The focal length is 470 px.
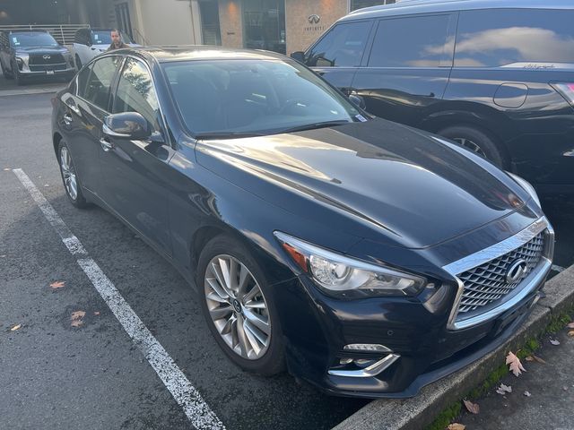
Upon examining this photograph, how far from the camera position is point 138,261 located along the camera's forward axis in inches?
157

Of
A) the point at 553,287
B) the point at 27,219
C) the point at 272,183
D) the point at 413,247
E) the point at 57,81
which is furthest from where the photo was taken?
the point at 57,81

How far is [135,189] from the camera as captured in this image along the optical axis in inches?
135

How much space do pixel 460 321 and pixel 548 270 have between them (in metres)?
0.81

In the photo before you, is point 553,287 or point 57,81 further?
point 57,81

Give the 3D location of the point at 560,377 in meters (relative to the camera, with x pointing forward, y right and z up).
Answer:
(2.68, 1.55, -0.92)

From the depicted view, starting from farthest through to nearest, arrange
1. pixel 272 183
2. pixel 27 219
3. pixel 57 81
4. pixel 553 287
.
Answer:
1. pixel 57 81
2. pixel 27 219
3. pixel 553 287
4. pixel 272 183

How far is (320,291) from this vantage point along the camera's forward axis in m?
2.04

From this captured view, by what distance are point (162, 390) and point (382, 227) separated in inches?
58.6

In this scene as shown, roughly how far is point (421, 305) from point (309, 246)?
1.74 feet

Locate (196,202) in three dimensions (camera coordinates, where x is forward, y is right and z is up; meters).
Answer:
(2.70, -0.51, 0.07)

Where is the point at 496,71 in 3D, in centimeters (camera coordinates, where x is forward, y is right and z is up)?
(435, 193, 132)

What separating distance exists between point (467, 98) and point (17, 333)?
13.7ft

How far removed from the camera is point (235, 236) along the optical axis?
2400mm

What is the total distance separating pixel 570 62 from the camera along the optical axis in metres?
3.96

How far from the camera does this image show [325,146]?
2.98m

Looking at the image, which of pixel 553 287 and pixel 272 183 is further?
pixel 553 287

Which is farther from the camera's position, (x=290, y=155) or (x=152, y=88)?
(x=152, y=88)

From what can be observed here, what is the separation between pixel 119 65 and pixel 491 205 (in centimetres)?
308

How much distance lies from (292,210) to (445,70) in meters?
3.22

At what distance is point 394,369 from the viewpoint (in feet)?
6.79

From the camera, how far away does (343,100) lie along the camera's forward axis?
3.95 m

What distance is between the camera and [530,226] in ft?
7.97
